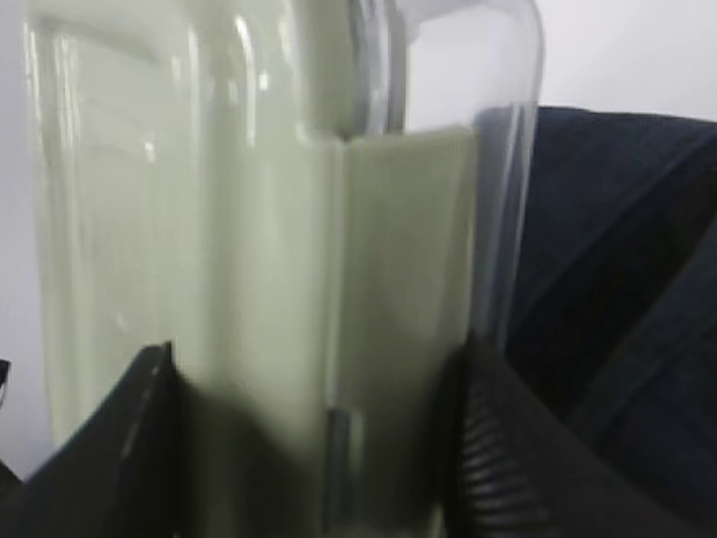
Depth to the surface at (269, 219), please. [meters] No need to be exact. around 0.09 m
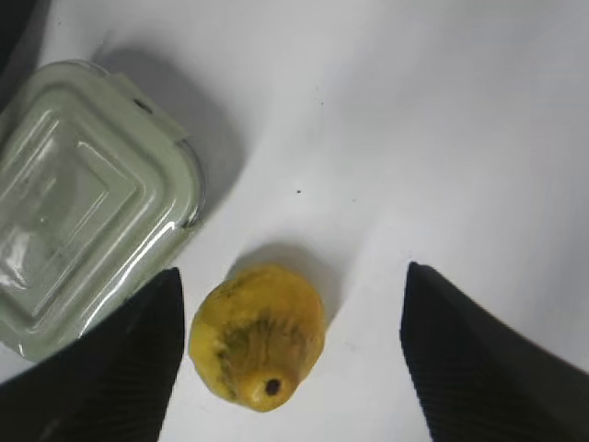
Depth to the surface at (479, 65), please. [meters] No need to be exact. around 0.24 m
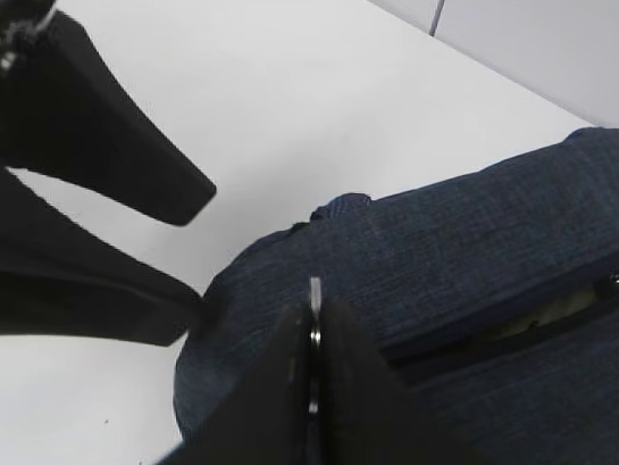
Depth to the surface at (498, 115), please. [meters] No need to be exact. around 0.51 m
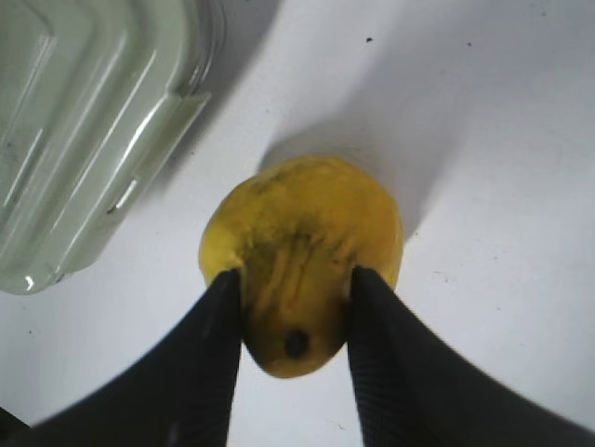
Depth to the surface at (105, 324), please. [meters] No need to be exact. around 0.25 m
